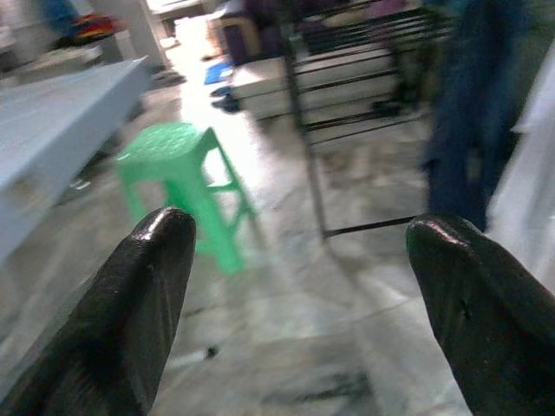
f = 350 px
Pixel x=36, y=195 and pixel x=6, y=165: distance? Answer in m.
About 0.035 m
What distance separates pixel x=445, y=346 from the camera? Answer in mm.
About 82 mm
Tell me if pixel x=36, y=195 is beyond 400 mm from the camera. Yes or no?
No
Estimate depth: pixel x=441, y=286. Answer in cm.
About 8.3 cm
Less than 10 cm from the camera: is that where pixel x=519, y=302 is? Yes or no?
Yes
